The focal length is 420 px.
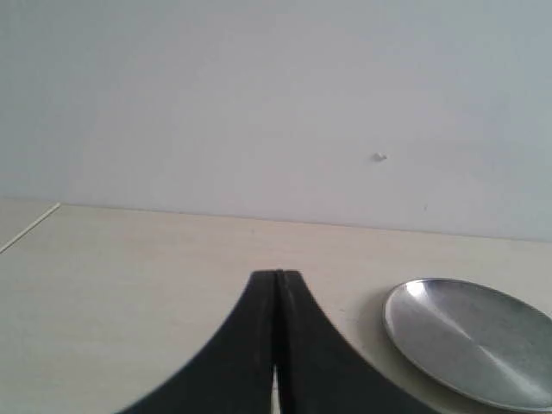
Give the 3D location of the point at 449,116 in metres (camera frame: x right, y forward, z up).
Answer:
(0.259, 0.630, 0.106)

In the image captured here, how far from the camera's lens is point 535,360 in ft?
1.439

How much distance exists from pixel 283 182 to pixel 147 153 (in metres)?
0.218

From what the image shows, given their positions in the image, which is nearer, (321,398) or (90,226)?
(321,398)

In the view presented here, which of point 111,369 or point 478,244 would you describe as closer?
point 111,369

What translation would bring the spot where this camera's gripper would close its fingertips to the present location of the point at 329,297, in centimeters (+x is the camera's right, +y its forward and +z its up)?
(6.6, 39.9, -10.1)

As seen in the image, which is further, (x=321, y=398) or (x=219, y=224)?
(x=219, y=224)

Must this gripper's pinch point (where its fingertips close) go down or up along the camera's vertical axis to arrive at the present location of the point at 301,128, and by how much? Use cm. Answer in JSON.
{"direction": "up", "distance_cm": 12.2}

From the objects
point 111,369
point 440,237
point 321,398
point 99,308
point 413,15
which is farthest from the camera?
point 440,237

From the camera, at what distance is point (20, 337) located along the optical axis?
420 millimetres

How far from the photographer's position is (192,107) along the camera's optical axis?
0.633 metres

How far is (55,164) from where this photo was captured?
0.679 m

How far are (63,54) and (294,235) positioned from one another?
427 mm

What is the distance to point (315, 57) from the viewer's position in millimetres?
599

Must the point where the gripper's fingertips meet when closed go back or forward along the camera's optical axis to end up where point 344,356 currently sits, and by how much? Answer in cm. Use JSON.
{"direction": "back", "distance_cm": 4.4}

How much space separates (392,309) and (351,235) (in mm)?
208

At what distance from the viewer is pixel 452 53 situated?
0.594 metres

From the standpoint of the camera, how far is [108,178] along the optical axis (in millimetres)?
686

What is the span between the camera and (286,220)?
711 millimetres

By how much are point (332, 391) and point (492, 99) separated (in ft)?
2.145

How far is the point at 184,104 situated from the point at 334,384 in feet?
1.983

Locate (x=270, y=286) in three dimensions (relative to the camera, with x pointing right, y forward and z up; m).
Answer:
(-0.001, 0.103, -0.024)

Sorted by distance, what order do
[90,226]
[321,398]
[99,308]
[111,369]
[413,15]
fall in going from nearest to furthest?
[321,398] → [111,369] → [99,308] → [413,15] → [90,226]

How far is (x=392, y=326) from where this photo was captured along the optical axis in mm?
455

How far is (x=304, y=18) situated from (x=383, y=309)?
388 millimetres

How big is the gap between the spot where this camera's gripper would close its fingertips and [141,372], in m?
0.327

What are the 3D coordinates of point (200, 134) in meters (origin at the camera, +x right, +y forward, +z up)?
(-0.113, 0.650, 0.083)
